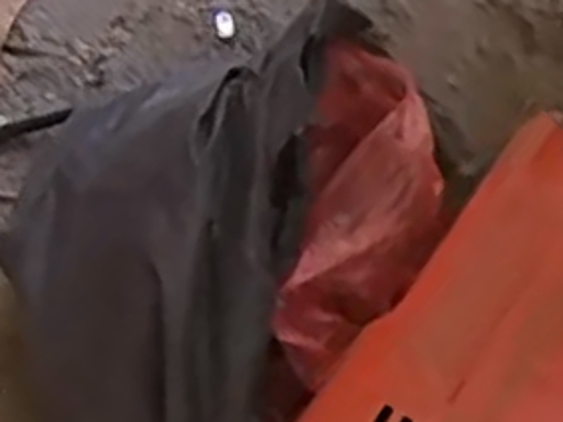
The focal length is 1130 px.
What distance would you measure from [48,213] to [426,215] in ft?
0.418

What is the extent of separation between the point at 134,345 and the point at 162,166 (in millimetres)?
57

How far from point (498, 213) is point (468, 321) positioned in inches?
1.38

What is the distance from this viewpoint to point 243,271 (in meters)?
0.345

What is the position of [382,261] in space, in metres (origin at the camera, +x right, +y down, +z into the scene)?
(0.034, 0.017, 0.379)

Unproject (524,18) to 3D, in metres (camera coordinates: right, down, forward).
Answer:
(0.103, -0.082, 0.491)

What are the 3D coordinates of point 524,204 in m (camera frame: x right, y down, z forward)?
(0.071, -0.002, 0.336)

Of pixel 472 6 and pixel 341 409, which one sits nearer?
pixel 341 409

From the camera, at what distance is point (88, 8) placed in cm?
50.2

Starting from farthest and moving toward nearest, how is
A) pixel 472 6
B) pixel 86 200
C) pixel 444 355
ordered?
pixel 472 6
pixel 86 200
pixel 444 355

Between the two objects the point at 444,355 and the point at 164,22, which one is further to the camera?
the point at 164,22

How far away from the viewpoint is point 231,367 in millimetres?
346

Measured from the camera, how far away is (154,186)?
34.9 cm

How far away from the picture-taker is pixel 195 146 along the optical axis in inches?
13.61

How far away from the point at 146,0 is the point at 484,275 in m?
0.236

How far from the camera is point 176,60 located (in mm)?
494

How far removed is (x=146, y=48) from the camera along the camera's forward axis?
19.48 inches

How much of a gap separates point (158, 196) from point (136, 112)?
0.046m

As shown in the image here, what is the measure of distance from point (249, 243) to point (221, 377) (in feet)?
0.137

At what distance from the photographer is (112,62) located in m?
0.492

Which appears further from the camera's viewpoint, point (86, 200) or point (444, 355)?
point (86, 200)

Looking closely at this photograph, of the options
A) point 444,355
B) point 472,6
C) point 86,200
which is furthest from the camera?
point 472,6

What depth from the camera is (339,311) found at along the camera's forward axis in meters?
0.393
